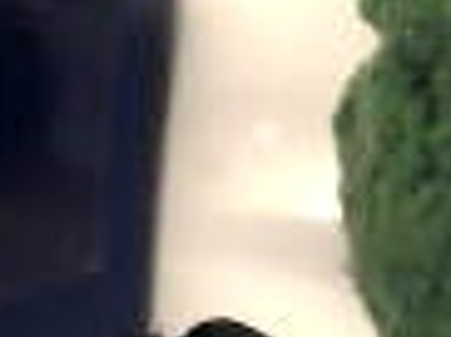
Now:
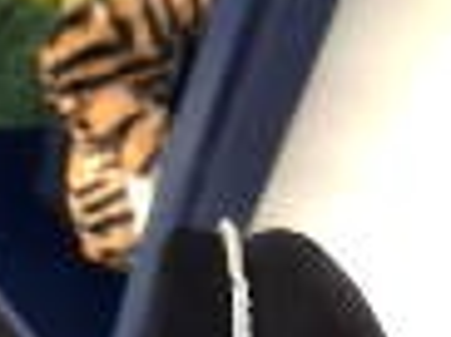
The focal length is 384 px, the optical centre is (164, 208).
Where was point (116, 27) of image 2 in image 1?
moved
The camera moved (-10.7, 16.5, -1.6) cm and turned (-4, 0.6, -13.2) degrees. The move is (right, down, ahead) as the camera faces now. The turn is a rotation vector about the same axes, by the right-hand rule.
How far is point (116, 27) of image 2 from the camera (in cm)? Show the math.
In image 1: it moved, so can't triangulate
Estimated depth ≈ 16.1 cm
